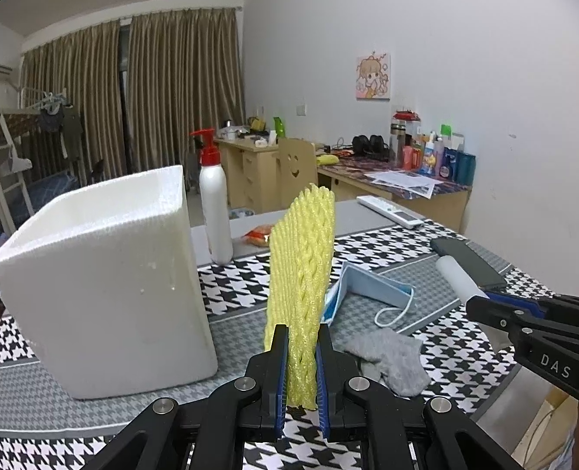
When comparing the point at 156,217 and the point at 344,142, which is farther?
the point at 344,142

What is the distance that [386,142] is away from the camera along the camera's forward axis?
1409 millimetres

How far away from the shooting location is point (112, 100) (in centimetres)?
256.4

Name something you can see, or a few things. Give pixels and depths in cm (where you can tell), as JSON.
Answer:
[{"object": "white pump bottle", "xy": [215, 213], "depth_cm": 35.1}, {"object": "yellow foam net sleeve", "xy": [303, 273]}, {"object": "white foam box", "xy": [99, 282], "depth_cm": 13.5}, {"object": "folded blue face mask", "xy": [368, 293], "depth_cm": 30.4}, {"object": "grey sock", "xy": [389, 356], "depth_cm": 21.2}]

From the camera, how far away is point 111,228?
12.9cm

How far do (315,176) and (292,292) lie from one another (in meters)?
1.021

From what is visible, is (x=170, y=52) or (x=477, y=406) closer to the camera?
(x=477, y=406)

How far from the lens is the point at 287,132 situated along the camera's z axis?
2.466 meters

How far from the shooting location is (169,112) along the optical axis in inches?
118.80

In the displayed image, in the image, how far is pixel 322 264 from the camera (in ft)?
0.380

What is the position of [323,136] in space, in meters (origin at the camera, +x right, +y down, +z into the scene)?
(0.253, -0.758, 1.946)

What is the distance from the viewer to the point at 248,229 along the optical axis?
50.1 centimetres

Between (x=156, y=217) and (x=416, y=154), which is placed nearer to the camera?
(x=156, y=217)

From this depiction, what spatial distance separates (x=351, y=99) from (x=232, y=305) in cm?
167.0

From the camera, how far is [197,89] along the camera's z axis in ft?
10.027

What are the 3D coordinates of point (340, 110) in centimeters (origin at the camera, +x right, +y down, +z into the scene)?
(34.1, -87.6, 170.4)

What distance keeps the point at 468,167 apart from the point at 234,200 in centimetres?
217.8

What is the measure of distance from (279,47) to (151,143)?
6.480 ft
